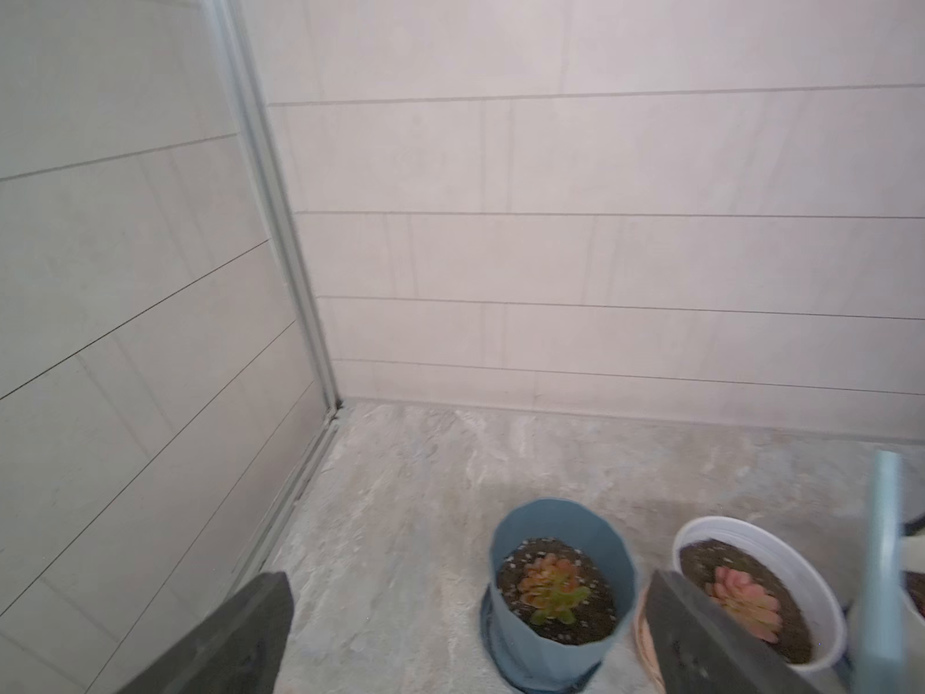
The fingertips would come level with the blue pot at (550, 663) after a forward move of 4.9 inches.
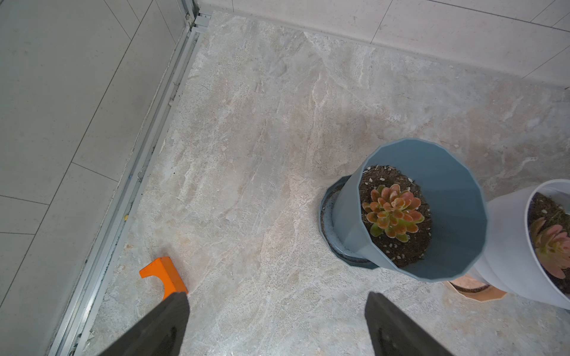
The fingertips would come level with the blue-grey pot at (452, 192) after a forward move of 5.7 inches.
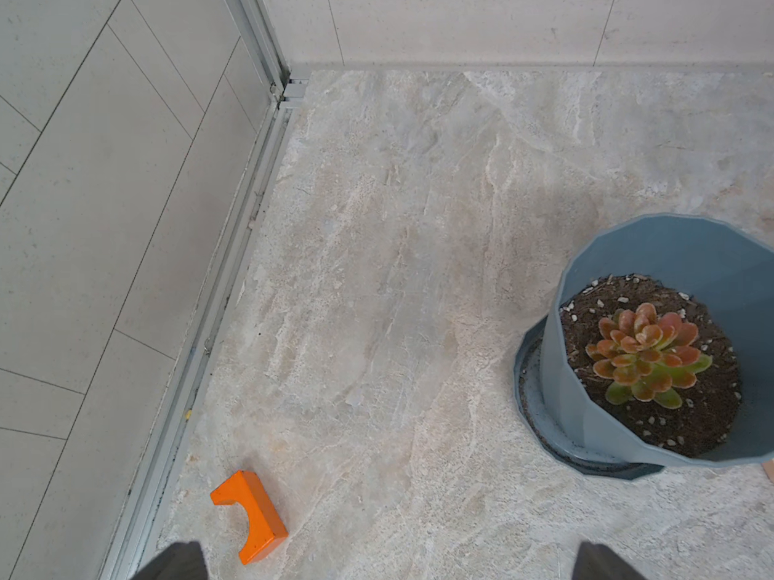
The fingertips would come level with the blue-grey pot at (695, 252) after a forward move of 7.6 inches.
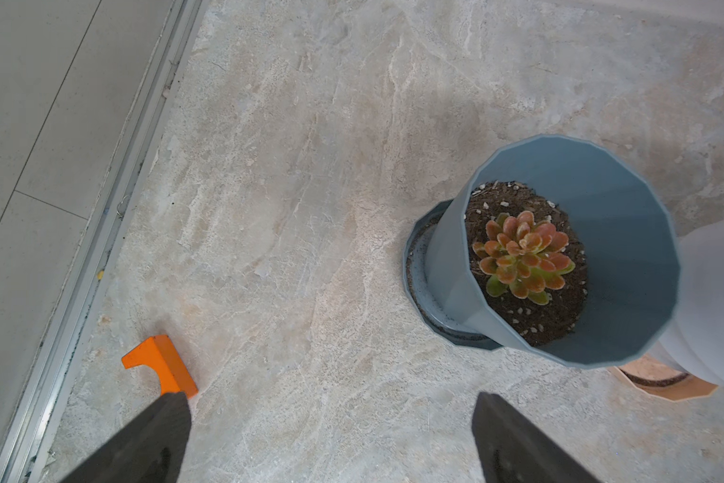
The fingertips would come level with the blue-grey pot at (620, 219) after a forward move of 5.6 inches.
